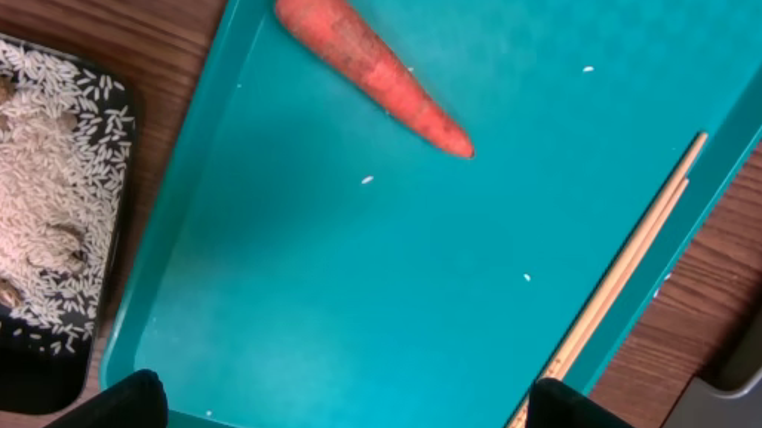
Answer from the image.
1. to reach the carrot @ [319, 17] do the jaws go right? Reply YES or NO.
NO
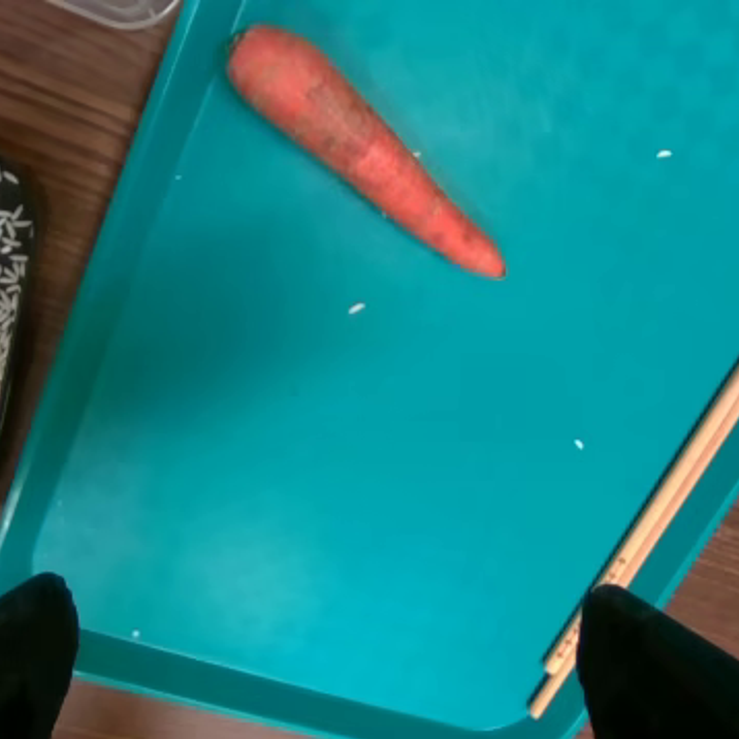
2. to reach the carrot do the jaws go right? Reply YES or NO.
NO
